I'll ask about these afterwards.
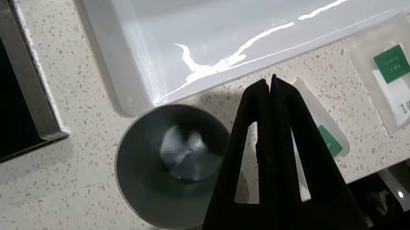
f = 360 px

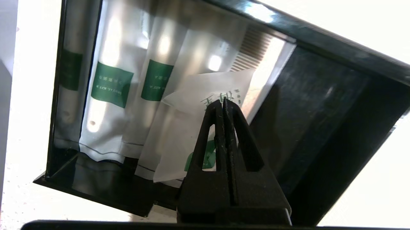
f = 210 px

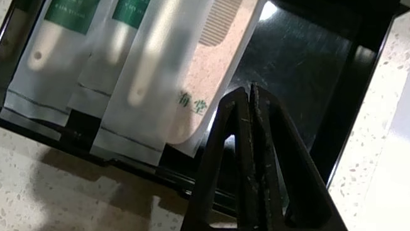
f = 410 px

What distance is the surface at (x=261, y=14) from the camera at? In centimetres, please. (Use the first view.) Seen from the camera, the surface at (x=261, y=14) lies at a depth of 48.8 centimeters.
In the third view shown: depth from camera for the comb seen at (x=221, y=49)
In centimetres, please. The distance between the lens and the comb seen at (x=221, y=49) is 26.5 centimeters.
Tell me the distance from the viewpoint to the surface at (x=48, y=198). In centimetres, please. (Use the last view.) The range from the camera to the surface at (x=48, y=198) is 26.3 centimeters.
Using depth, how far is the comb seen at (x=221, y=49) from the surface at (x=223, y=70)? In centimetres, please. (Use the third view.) The straight-line distance between the comb seen at (x=221, y=49) and the surface at (x=223, y=70) is 1.4 centimeters.
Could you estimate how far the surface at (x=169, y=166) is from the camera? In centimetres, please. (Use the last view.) The surface at (x=169, y=166) appears at a camera distance of 26.4 centimeters.
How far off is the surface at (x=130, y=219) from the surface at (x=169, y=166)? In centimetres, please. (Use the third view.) The vector from the surface at (x=169, y=166) to the surface at (x=130, y=219) has a length of 4.4 centimeters.
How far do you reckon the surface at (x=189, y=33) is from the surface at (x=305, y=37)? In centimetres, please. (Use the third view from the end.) The surface at (x=305, y=37) lies at a distance from the surface at (x=189, y=33) of about 15.6 centimeters.
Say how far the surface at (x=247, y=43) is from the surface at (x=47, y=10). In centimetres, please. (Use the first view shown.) The surface at (x=47, y=10) lies at a distance from the surface at (x=247, y=43) of about 24.3 centimeters.
